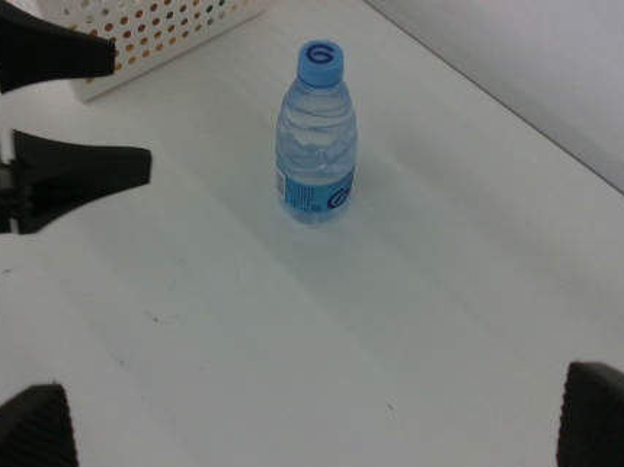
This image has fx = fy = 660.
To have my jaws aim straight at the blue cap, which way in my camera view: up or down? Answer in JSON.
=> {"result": "up"}
